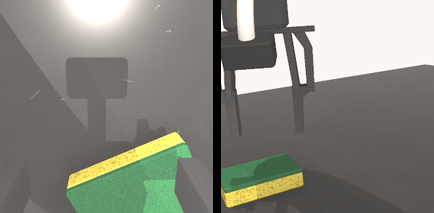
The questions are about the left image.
The range from the camera to the sponge seen at (131,180) is 182 millimetres.
The 3D distance between the point at (100,98) and the sponge seen at (131,180) comes to 70 millimetres.
The estimated depth of the point at (92,83) from the camera is 184 millimetres.
The point at (90,191) sits 183 millimetres from the camera.
